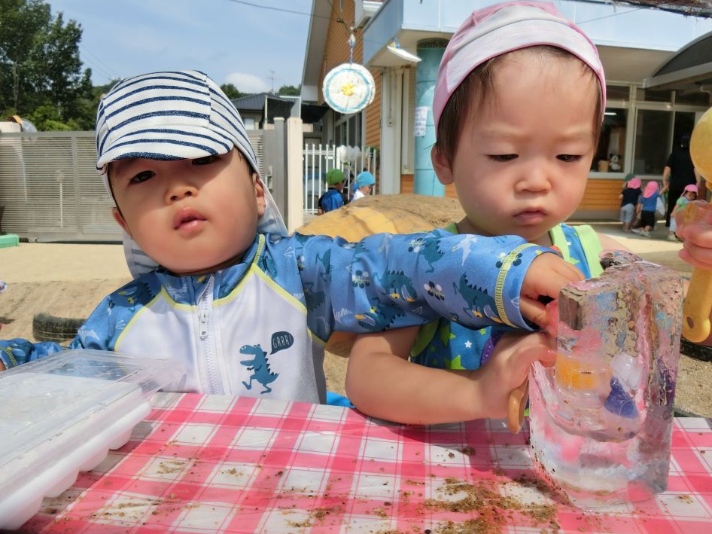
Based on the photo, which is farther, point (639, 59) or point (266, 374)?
point (639, 59)

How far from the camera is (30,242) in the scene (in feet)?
34.8

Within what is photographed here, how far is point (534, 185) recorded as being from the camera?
1.13 metres

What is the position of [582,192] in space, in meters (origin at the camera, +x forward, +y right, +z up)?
(1.18, 0.47, 0.16)

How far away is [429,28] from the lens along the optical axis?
9478 millimetres

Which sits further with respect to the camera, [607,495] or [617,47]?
[617,47]

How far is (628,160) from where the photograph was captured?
13.2 metres

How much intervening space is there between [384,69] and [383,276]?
489 inches

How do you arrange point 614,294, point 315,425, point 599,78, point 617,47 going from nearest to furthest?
point 614,294, point 315,425, point 599,78, point 617,47

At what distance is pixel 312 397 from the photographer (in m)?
1.44

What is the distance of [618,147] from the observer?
1329 centimetres

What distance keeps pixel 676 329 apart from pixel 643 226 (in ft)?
38.8

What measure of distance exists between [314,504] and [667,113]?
49.3ft

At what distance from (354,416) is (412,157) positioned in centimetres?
1203

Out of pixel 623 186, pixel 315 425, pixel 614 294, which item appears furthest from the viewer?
pixel 623 186

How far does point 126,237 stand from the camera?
1467 millimetres

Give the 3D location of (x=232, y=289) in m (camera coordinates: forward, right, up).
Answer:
(1.40, -0.30, -0.06)

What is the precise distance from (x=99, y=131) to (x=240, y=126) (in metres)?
0.34

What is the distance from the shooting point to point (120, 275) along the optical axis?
6.90m

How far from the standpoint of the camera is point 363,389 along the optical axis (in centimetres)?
104

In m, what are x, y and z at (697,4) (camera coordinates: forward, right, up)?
(7.00, 4.24, 3.26)

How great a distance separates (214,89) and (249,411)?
0.84m

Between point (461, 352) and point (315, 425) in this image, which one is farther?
point (461, 352)
